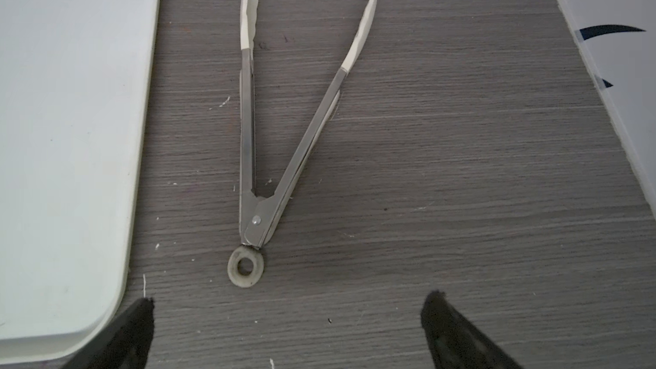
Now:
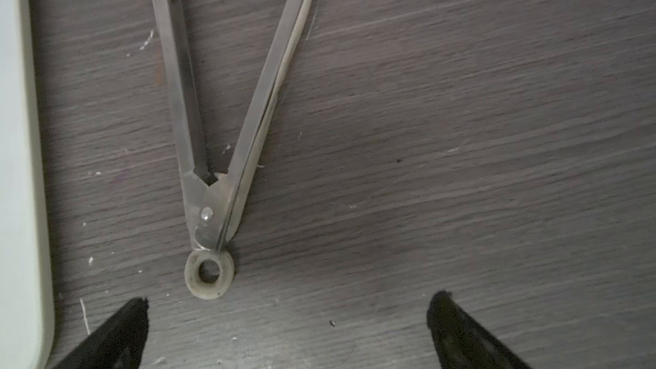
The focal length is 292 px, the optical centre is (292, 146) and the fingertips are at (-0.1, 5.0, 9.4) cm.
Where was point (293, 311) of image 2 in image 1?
[302, 306]
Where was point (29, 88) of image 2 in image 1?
[144, 117]
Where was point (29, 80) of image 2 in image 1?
[144, 112]
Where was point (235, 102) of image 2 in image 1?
[278, 152]
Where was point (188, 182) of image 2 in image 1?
[245, 197]
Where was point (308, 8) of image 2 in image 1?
[336, 101]
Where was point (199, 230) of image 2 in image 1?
[249, 231]
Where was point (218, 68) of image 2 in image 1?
[270, 128]
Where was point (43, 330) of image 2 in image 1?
[120, 290]
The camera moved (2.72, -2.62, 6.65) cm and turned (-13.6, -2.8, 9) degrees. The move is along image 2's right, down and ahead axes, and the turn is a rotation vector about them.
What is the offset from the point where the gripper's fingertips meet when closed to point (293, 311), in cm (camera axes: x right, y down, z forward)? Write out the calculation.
Same point in image 1: (302, 306)
Lens distortion: small
Corrected for the turn = (302, 306) rotated by (13.6, 2.8, -9) degrees = (332, 221)
Disparity in y = 221 - 311 = -90 px
Pixels from centre = 221 - 146 = 75 px
Depth = (focal length * move down - pixels from centre * move ahead) / disparity = (292 * (-2.62) - 75 * 6.65) / (-90) = (-765.04 - 498.75) / (-90) = -1263.79 / (-90) = 14.0 cm
Right of the camera: about 0.1 cm
Down from the camera: about 7.4 cm
From the fingertips = (right, down, depth) - fingertips = (0.1, 7.4, 14.0) - (-0.1, 5.0, 9.4) = (0.2, 2.4, 4.6) cm
Between the fingers? no
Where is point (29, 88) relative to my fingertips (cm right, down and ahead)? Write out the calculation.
Same point in image 1: (144, 117)
Lens distortion: small
Corrected for the turn = (144, 117) rotated by (13.6, 2.8, -9) degrees = (147, 69)
Disparity in x = 147 - 29 = 118 px
Pixels from centre = 147 - 292 = -145 px
Depth = (focal length * move right - pixels from centre * move ahead) / disparity = (292 * 2.72 - (-145) * 6.65) / 118 = (794.24 - (-964.25)) / 118 = 1758.49 / 118 = 14.9 cm
Right of the camera: about -13.4 cm
Down from the camera: about -2.8 cm
From the fingertips = (right, down, depth) - fingertips = (-13.4, -2.8, 14.9) - (-0.1, 5.0, 9.4) = (-13.3, -7.8, 5.5) cm
Between the fingers? no
